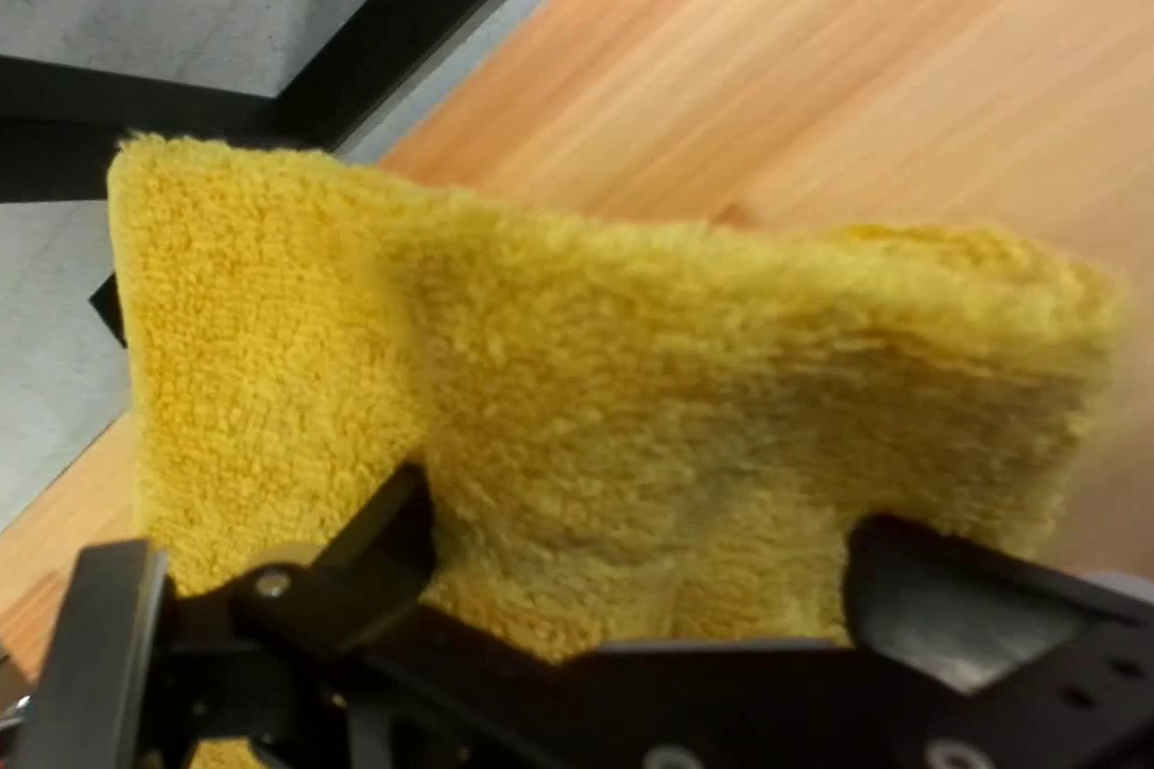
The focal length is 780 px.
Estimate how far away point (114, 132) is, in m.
0.49
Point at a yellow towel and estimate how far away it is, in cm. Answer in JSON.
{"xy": [668, 391], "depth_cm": 11.8}
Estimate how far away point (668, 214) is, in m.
0.13
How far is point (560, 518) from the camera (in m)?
0.13
